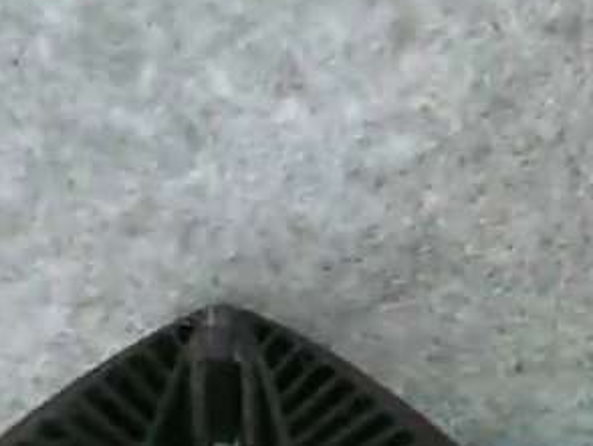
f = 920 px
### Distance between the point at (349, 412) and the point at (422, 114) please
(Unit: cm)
~4cm

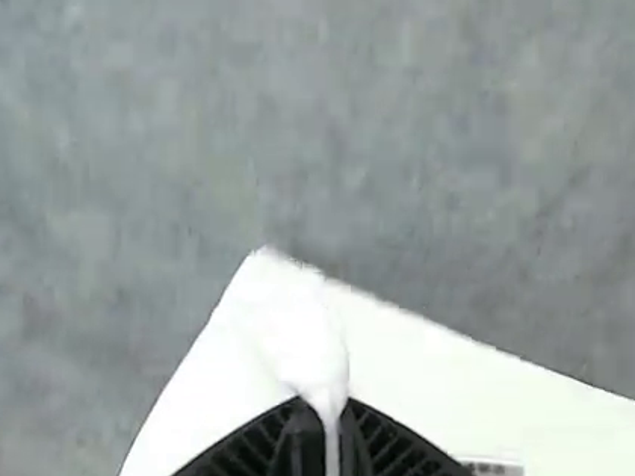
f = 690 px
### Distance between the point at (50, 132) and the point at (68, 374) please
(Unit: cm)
~6cm

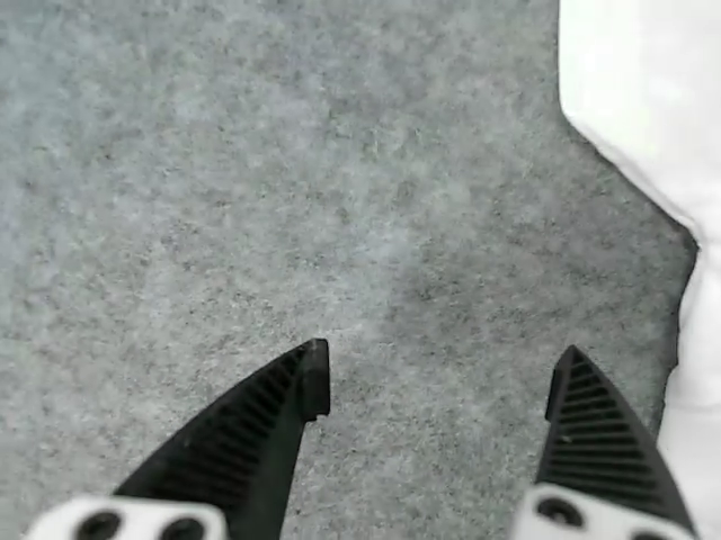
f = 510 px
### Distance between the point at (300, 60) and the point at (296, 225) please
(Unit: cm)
~5cm

